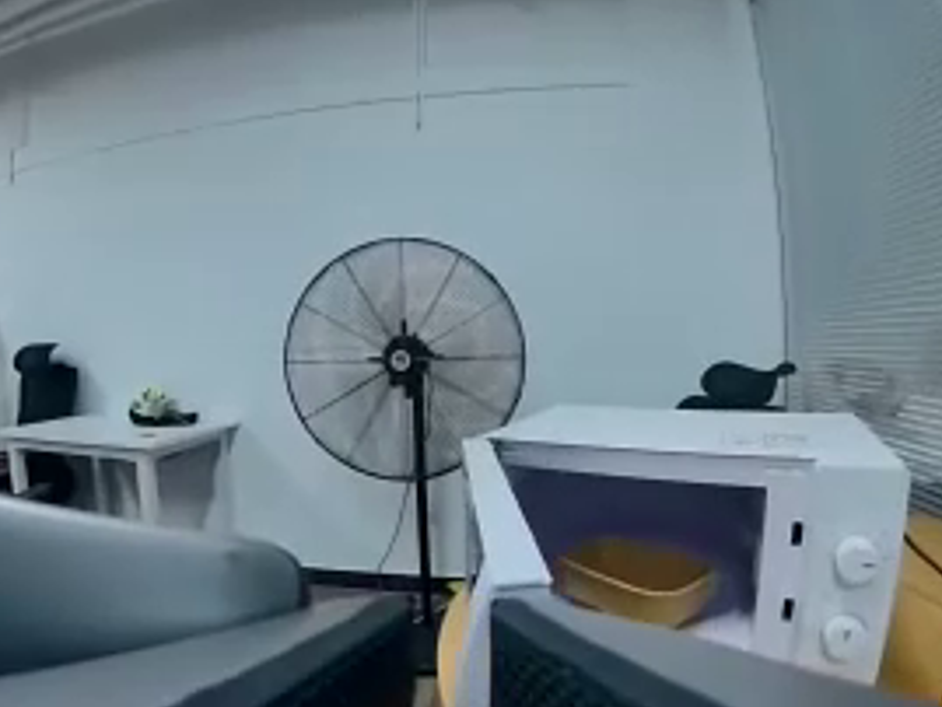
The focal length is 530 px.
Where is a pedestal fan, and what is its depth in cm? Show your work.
Location: (404, 348)
Endpoints: (350, 465), (522, 370)
Span in the image = sqrt((522 - 350)**2 + (465 - 370)**2) = 196 px
Physical span ~ 65.3 cm
Distance = focal length * physical span / span in the image = 530 * 65.3 / 196 = 176.6 cm
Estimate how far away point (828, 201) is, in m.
1.354
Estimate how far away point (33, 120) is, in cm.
239.5
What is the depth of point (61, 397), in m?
2.253
